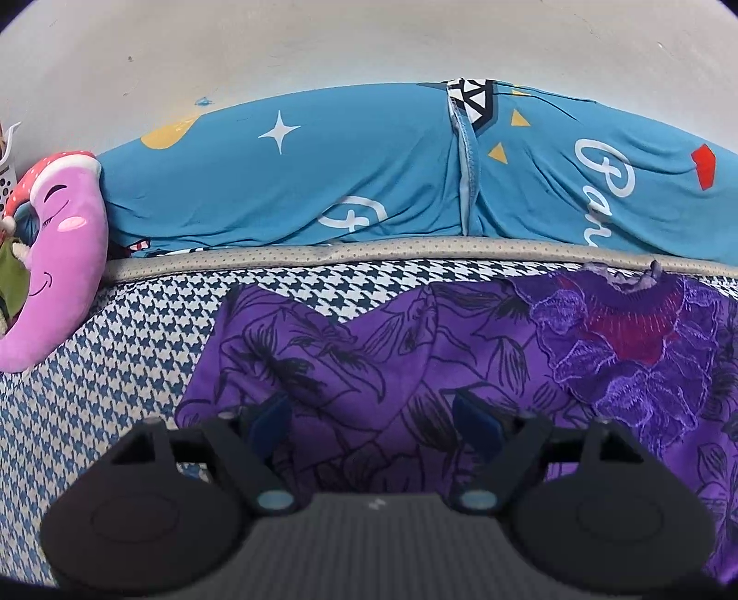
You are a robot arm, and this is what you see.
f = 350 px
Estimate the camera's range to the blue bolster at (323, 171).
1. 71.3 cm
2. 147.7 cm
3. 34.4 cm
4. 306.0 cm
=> 3
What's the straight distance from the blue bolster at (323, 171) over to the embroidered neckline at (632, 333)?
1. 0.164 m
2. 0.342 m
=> 2
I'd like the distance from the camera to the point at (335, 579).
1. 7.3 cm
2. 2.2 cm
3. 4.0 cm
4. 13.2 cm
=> 3
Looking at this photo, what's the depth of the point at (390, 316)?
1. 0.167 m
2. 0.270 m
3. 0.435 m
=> 2
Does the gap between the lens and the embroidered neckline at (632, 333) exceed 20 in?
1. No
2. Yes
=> 1
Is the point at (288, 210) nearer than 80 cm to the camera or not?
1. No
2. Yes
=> 2
